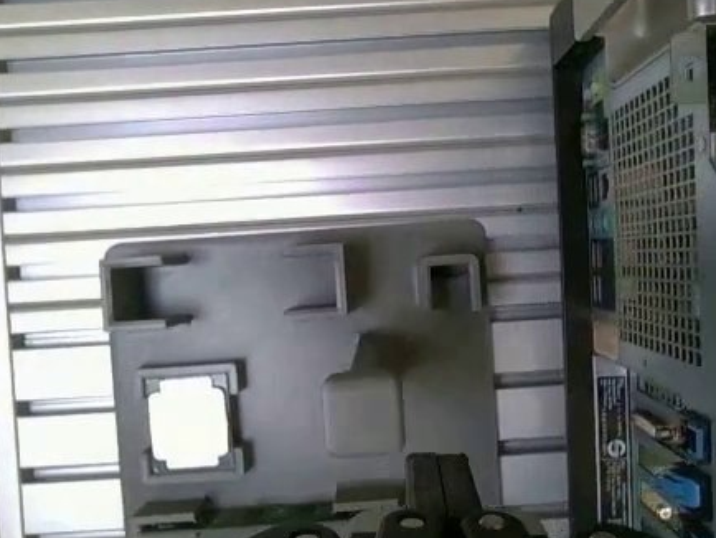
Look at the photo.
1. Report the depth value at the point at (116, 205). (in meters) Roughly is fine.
About 0.38 meters.
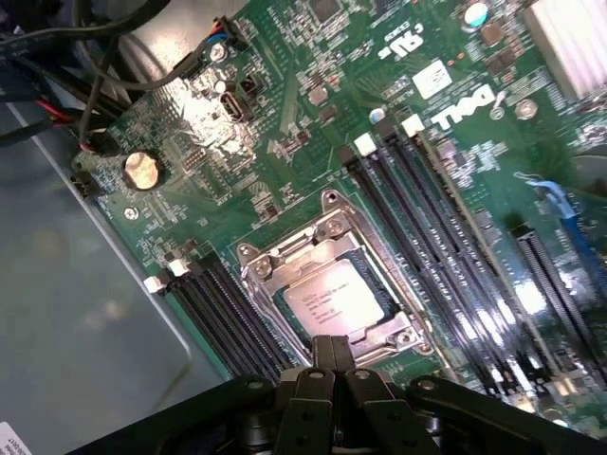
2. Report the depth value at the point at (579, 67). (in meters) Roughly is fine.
About 0.14 meters.
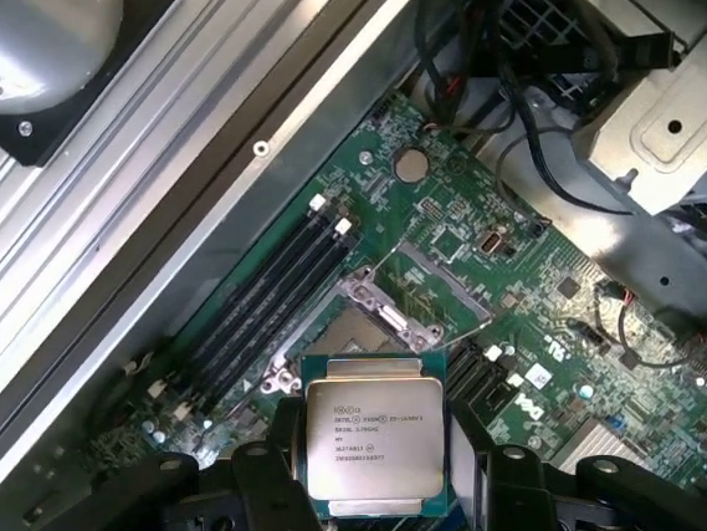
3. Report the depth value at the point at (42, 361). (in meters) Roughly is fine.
About 0.15 meters.
